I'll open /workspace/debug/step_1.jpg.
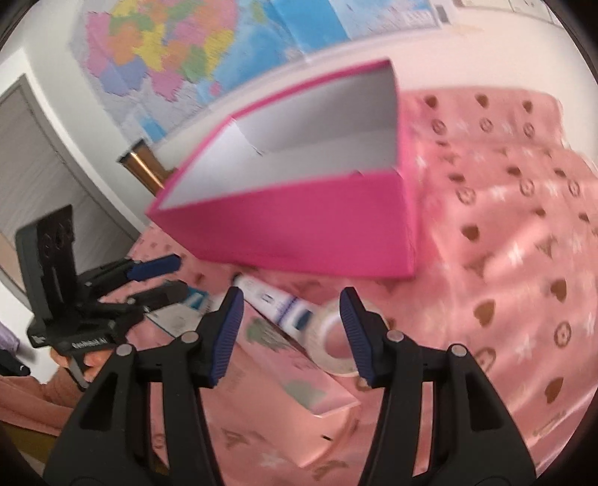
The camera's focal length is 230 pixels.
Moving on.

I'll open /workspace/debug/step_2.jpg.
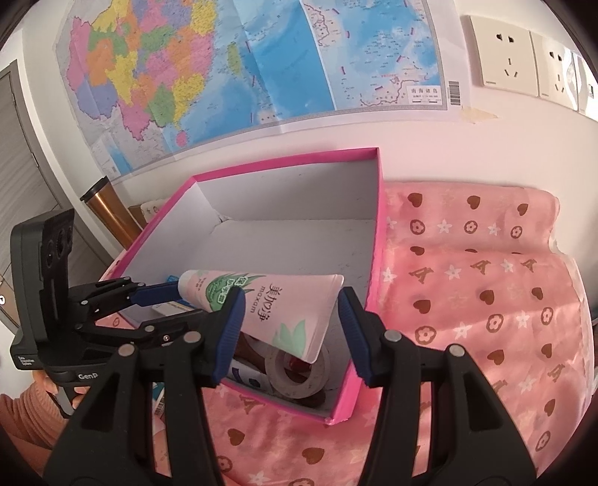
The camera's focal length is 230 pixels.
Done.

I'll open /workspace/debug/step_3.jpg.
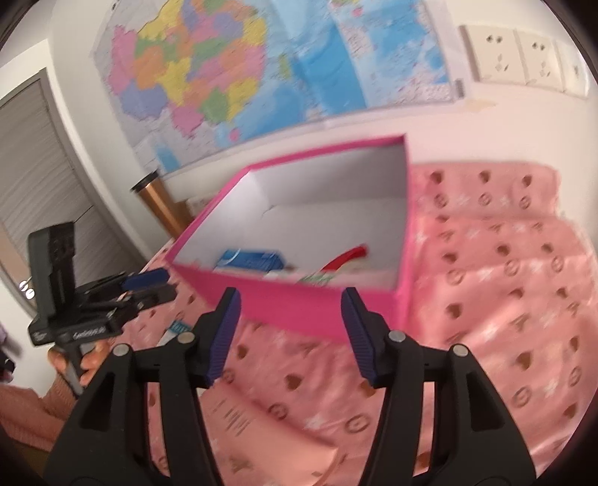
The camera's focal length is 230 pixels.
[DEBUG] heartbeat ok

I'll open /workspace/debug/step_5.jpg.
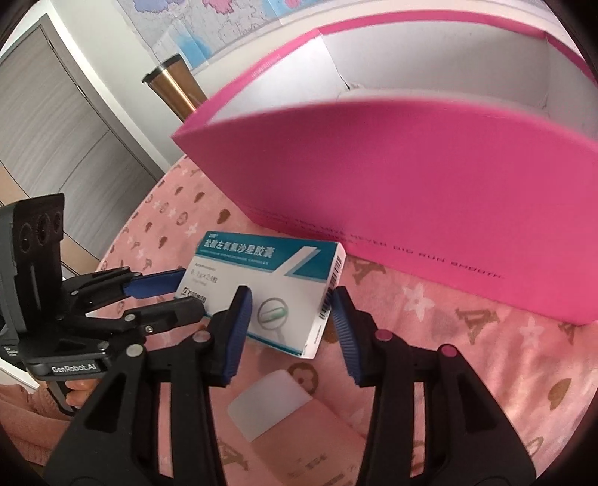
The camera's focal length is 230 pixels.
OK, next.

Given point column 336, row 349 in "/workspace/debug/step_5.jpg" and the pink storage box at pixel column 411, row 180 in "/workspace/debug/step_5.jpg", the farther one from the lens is point column 336, row 349 in "/workspace/debug/step_5.jpg".
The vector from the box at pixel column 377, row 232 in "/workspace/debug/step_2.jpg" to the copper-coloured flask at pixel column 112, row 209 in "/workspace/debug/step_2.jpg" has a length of 54 cm.
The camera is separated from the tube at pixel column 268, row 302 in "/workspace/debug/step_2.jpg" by 13 cm.
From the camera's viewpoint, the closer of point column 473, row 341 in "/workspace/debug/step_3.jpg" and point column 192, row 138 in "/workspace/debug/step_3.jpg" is point column 473, row 341 in "/workspace/debug/step_3.jpg".
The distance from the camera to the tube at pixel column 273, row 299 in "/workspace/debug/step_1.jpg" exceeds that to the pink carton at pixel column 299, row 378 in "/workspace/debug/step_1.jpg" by 7 cm.
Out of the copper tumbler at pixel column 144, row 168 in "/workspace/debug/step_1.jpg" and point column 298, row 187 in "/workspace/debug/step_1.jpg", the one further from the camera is the copper tumbler at pixel column 144, row 168 in "/workspace/debug/step_1.jpg".
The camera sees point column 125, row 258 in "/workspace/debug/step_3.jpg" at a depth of 124 cm.
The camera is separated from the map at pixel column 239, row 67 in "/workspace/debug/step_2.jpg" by 23 cm.
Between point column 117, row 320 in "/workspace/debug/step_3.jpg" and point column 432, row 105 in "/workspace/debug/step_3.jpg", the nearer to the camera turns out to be point column 117, row 320 in "/workspace/debug/step_3.jpg".
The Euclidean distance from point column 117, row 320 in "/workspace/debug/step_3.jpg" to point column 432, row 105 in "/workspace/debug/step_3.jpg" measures 43 cm.
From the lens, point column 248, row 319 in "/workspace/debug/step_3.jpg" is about 28 cm away.
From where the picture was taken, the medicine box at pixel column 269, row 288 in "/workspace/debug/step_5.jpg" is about 13 cm away.
